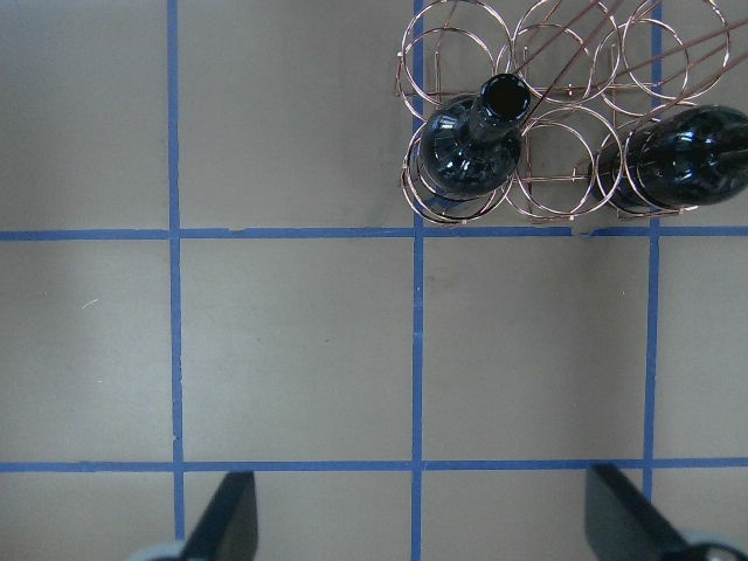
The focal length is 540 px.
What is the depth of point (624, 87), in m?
0.538
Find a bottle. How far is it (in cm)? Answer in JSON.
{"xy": [471, 139], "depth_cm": 34.8}
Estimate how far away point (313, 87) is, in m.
0.535
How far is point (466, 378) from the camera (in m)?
0.551
